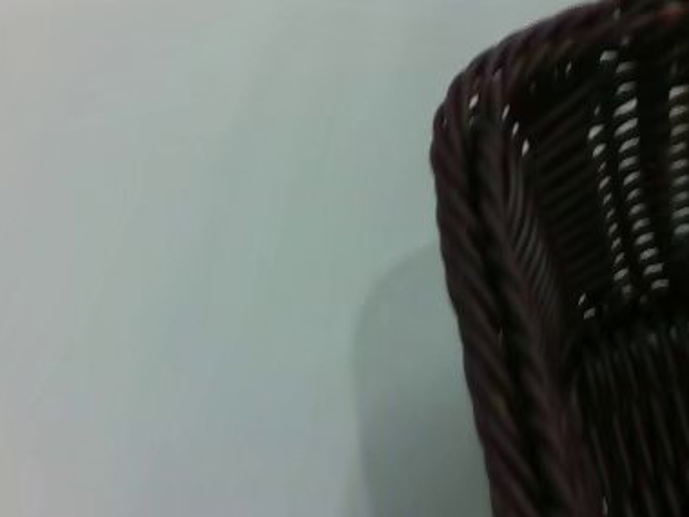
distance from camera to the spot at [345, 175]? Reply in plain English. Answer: Around 407mm.
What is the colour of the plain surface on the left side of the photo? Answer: The surface is a pale greyish white with a slight green tint.
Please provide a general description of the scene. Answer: A dark woven object resembling a basket occupies the right side of the view and extends beyond the frame. It stands against a plain, pale surface, on which a soft shadow is visible. The image is somewhat blurred.
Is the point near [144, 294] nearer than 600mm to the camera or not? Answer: yes
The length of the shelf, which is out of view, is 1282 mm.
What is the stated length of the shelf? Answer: 1282 mm.
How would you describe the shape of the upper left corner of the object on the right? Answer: A rounded corner.
